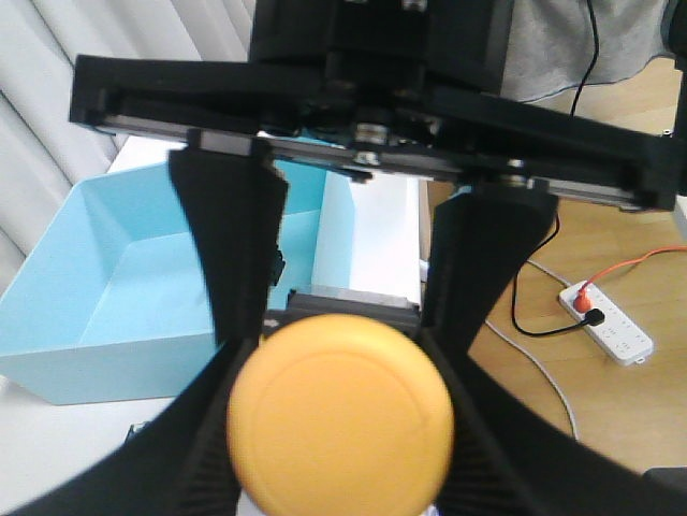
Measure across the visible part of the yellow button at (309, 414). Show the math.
Actual size ≈ 3.8 cm
Endpoints: (228, 414), (452, 414)
Apparent size = 452 − 228 = 224 px
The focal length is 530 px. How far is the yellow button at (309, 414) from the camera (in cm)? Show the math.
Depth = focal length × actual size ÷ apparent size = 530 × 3.8 ÷ 224 = 9.0 cm
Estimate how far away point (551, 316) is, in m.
1.31
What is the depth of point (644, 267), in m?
1.34
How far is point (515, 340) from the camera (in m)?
1.30
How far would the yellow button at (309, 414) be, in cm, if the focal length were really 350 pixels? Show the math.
Depth = focal length × actual size ÷ apparent size = 350 × 3.8 ÷ 224 = 5.9 cm
